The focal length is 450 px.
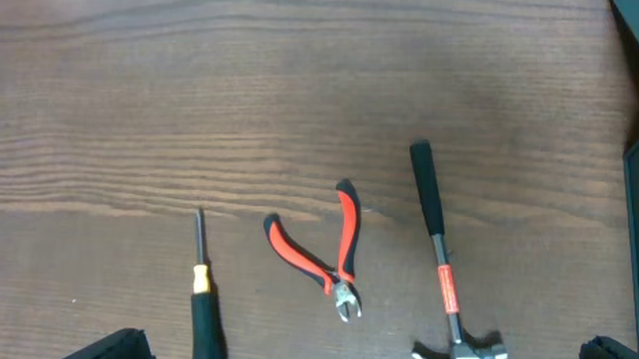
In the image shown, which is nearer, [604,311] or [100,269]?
[604,311]

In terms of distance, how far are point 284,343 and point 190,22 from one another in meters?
0.339

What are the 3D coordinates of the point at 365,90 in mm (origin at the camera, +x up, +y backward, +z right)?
(80, -403, 42)

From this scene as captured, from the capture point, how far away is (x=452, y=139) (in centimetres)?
36.6

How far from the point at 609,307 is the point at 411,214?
6.27 inches

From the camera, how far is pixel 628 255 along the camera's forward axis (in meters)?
0.300

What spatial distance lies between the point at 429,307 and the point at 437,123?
0.507 ft

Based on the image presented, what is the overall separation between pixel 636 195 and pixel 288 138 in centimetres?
28.3

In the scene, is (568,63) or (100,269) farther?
(100,269)

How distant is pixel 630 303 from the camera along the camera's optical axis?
0.948 ft

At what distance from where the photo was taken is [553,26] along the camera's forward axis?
0.378 meters

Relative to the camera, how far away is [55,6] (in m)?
0.544

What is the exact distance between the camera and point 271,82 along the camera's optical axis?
1.419ft

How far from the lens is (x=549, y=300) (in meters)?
0.304

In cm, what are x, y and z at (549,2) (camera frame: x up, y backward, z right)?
(16.1, -38.7, 20.9)

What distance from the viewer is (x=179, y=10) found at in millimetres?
494

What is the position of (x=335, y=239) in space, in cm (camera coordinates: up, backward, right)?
(-4.9, -36.2, 1.4)

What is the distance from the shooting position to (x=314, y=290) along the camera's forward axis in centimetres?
35.2

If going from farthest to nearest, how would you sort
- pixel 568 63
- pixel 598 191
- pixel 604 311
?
pixel 568 63, pixel 598 191, pixel 604 311

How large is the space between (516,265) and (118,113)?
39.8 cm

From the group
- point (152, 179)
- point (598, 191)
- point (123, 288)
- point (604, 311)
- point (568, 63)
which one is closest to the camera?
point (604, 311)

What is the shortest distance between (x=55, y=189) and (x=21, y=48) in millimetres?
190

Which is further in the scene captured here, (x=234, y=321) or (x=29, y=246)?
(x=29, y=246)
